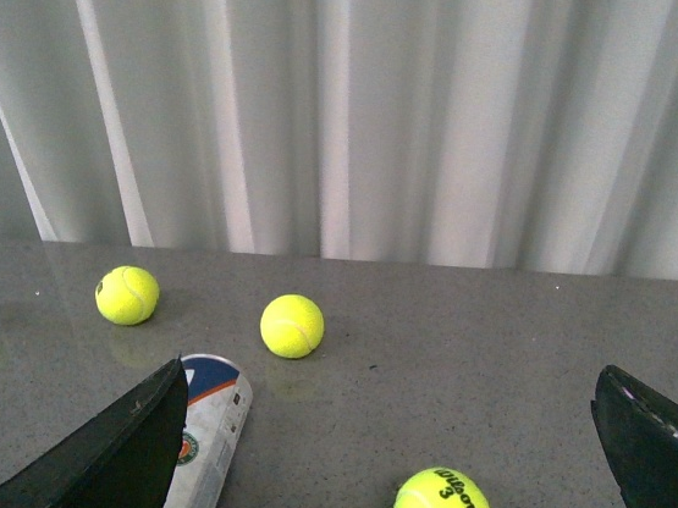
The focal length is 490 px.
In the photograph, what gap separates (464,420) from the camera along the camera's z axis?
1.468ft

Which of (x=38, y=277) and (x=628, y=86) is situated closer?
(x=628, y=86)

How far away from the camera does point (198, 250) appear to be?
28.50 inches

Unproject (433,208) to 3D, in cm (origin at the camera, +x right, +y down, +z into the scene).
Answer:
(13.3, -6.4, 68.9)

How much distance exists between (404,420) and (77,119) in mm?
596

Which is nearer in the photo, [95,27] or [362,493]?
[362,493]

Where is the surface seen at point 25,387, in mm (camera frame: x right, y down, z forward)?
(-313, 133, 480)

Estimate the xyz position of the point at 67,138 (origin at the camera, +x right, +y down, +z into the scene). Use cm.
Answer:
(-38.4, -16.3, 69.1)

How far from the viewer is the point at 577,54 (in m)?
0.591

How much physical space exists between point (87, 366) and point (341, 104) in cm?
41.6

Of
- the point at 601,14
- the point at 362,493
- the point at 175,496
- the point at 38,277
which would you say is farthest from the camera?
the point at 38,277

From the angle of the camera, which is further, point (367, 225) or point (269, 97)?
point (367, 225)

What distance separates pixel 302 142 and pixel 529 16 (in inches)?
12.13

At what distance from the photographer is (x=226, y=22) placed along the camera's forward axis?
562 millimetres

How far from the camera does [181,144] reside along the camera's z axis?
2.257 feet

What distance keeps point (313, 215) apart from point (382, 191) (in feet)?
0.356

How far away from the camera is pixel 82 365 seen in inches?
20.01

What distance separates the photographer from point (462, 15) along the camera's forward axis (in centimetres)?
56.1

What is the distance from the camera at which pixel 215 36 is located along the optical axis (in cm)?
57.9

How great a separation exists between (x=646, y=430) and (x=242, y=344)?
48.8 cm

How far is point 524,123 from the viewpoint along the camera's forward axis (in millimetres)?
626

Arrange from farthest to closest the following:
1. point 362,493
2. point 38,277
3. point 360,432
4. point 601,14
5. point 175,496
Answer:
point 38,277, point 601,14, point 360,432, point 362,493, point 175,496

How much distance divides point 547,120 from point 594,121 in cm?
5.6
